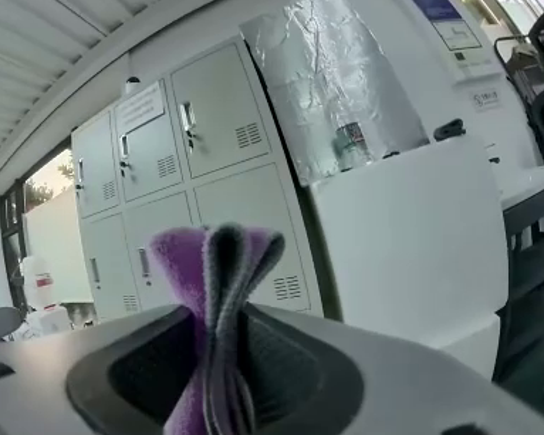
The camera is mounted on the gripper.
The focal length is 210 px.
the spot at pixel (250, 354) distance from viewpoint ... 8.9cm
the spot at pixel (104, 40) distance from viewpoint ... 101.4cm
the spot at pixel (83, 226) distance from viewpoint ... 69.1cm
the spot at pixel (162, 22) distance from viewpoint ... 100.8cm
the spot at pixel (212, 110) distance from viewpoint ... 60.9cm
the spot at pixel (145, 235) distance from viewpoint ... 65.0cm
